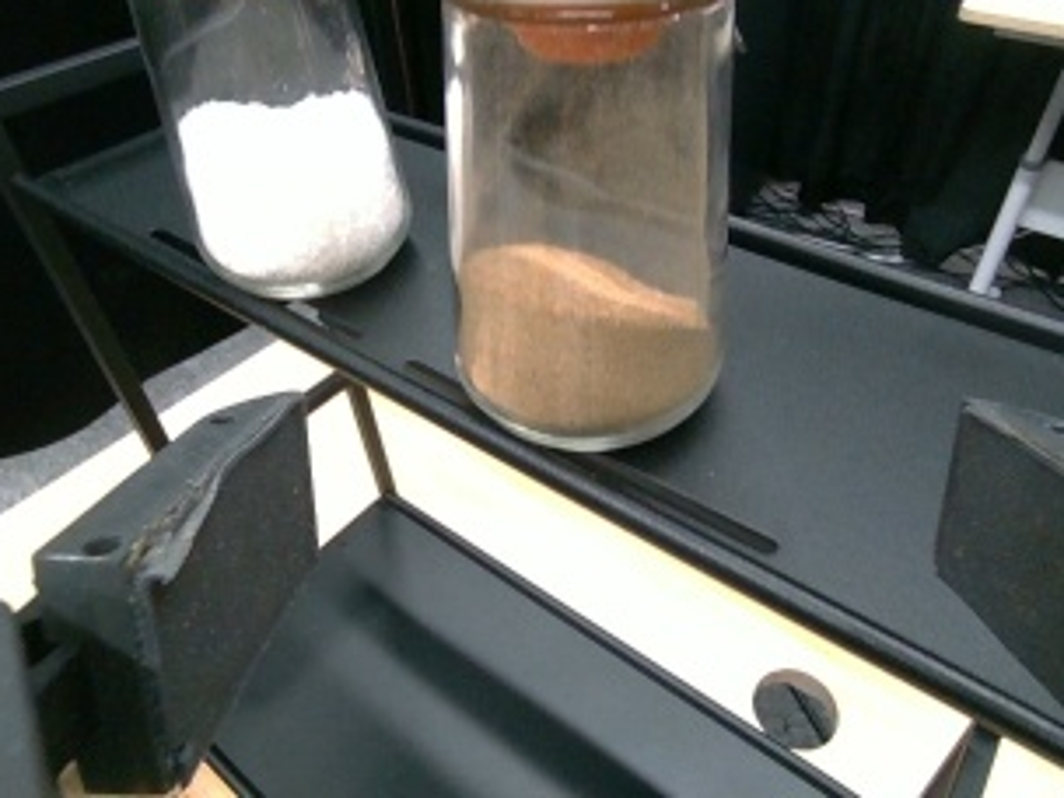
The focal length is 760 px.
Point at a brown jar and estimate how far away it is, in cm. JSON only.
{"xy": [589, 288], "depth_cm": 15.3}
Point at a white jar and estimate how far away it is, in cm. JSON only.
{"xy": [288, 176], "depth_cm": 20.5}
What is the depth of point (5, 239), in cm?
112.7
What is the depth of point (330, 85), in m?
0.205
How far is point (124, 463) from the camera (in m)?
0.579
